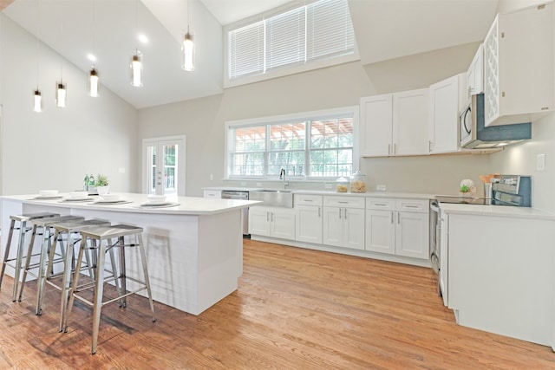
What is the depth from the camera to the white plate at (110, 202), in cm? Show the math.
Opposite edges: (93, 203), (131, 202)
Physical size across the view ≈ 35.8 cm
Size in pixels = sqrt((131 - 93)^2 + (203 - 202)^2) = 38 px
Focal length ≈ 260 px
Depth = focal length * physical size / size in pixels = 260 * 35.8 / 38 = 244.9 cm
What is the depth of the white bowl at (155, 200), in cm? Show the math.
Opposite edges: (146, 199), (166, 200)
Physical size across the view ≈ 16.4 cm
Size in pixels = sqrt((166 - 146)^2 + (200 - 199)^2) = 20 px
Depth = focal length * physical size / size in pixels = 260 * 16.4 / 20 = 213.2 cm
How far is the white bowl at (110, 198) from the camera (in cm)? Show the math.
Opposite edges: (100, 197), (120, 197)
Physical size across the view ≈ 21.0 cm
Size in pixels = 120 - 100 = 20 px
Depth = focal length * physical size / size in pixels = 260 * 21.0 / 20 = 273.0 cm
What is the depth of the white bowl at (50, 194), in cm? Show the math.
Opposite edges: (38, 194), (59, 193)
Physical size across the view ≈ 22.7 cm
Size in pixels = sqrt((59 - 38)^2 + (194 - 193)^2) = 21 px
Depth = focal length * physical size / size in pixels = 260 * 22.7 / 21 = 281.0 cm
